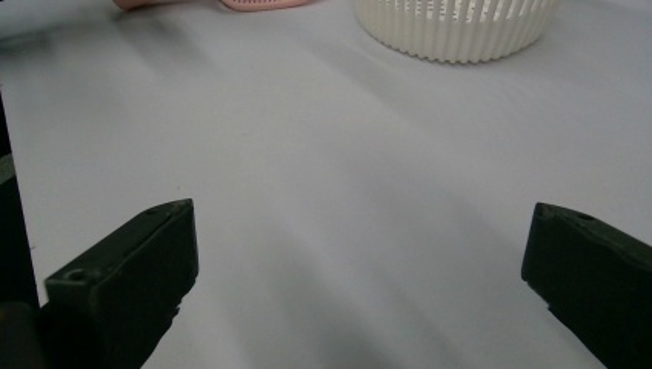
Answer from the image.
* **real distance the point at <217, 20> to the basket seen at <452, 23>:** 21.4 centimeters.
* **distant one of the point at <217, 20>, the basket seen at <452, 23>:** The point at <217, 20>.
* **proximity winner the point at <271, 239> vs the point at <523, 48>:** The point at <271, 239>.
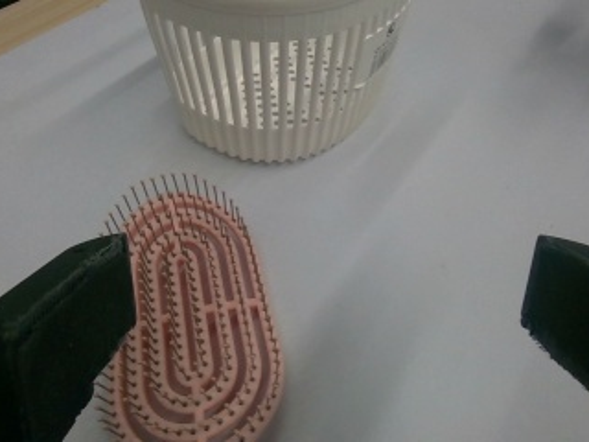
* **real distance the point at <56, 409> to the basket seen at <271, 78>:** 15.7 centimeters.
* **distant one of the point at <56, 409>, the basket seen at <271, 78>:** The basket seen at <271, 78>.
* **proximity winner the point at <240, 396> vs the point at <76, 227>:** The point at <240, 396>.
